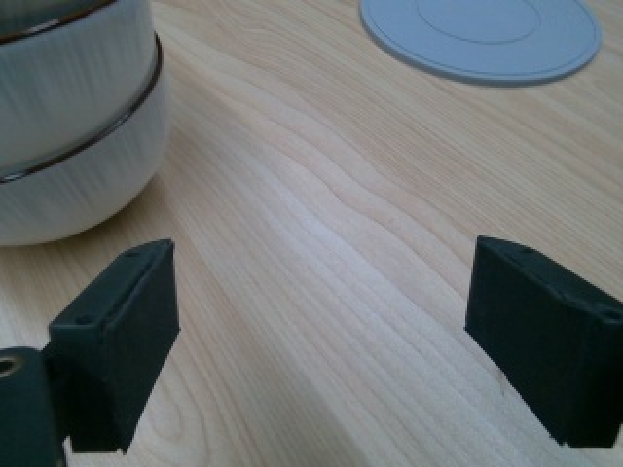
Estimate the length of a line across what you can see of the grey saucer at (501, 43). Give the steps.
Actual span ≈ 14.3 cm
Opposite edges: (380, 42), (600, 42)
Span in the image = 600 − 380 = 220 px
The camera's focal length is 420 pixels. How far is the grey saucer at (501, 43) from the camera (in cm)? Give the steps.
Distance = focal length × actual span ÷ span in the image = 420 × 14.3 ÷ 220 = 27.3 cm
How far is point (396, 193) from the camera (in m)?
0.204
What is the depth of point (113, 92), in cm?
12.8
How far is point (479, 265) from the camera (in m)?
0.095
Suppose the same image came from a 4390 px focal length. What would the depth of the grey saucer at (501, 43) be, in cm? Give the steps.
Distance = focal length × actual span ÷ span in the image = 4390 × 14.3 ÷ 220 = 285.4 cm
